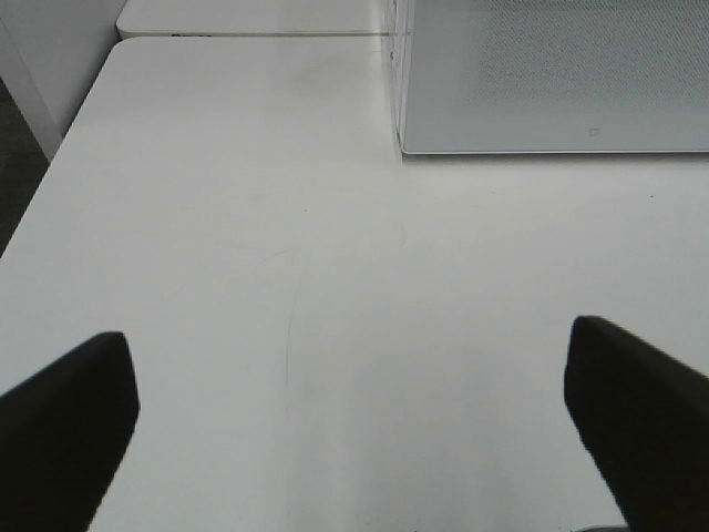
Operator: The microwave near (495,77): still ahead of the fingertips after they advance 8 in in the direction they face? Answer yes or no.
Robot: Yes
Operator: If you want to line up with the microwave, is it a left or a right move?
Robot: Right
